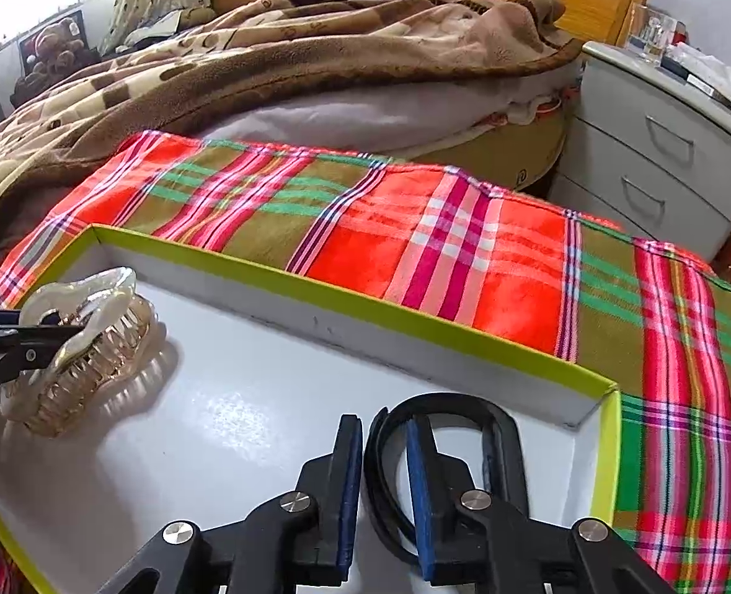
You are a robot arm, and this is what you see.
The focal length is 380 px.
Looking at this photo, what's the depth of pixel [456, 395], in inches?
5.3 in

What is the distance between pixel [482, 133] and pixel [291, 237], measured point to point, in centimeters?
51.4 cm

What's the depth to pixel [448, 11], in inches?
28.7 in

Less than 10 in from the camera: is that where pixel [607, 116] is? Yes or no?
no

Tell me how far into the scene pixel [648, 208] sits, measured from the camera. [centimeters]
57.8 cm

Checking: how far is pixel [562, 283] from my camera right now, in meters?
0.181 m

